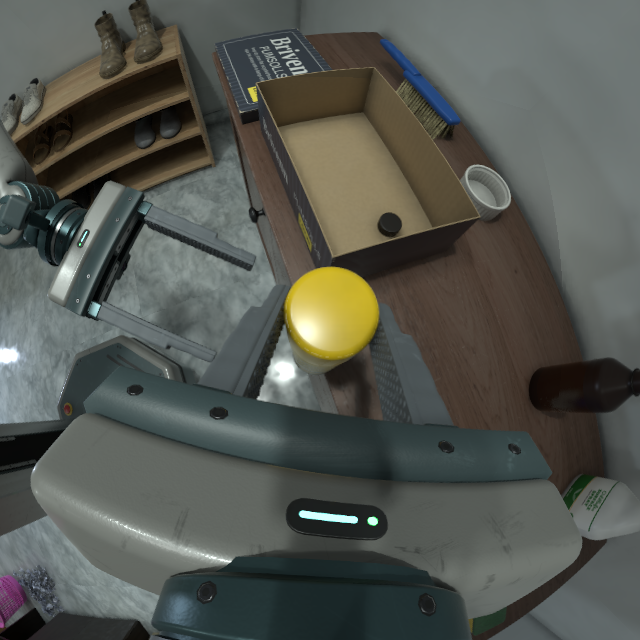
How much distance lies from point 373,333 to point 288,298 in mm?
52

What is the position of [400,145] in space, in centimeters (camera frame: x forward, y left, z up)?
(42.9, -12.8, 27.8)

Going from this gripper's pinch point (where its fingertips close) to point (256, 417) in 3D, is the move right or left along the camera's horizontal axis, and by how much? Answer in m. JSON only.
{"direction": "left", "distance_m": 0.022}

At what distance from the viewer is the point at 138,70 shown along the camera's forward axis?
688 millimetres

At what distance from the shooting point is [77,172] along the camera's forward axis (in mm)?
1044

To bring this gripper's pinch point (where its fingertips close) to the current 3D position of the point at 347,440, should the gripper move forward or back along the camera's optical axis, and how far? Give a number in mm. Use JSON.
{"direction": "back", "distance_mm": 138}

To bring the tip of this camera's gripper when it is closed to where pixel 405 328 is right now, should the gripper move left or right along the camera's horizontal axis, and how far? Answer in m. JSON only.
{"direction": "right", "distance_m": 0.109}

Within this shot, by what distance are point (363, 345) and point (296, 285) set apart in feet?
0.166

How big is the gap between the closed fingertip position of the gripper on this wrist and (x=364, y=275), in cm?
21.6

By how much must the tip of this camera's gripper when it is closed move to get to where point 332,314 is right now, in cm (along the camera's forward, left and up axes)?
(-3.7, 0.0, -0.3)

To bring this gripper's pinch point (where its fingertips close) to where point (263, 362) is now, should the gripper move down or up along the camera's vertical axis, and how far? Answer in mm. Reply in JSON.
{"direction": "down", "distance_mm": 24}

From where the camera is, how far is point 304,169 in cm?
44.8

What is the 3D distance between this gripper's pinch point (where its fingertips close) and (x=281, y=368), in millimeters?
1013

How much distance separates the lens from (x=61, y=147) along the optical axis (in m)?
0.815

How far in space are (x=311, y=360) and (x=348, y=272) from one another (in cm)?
6.0

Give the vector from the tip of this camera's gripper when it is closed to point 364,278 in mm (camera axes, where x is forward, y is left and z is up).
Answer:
(209, -54, 50)

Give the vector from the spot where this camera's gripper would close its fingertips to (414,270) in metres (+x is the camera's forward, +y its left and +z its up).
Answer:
(0.217, -0.129, 0.064)

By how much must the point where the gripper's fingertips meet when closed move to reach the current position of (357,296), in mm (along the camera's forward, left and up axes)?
(-34, -15, 7)

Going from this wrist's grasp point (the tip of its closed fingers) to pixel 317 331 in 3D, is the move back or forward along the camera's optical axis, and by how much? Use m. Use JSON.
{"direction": "back", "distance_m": 0.039}

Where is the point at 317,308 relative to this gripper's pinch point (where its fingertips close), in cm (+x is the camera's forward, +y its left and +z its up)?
(-3.6, 0.8, 0.0)
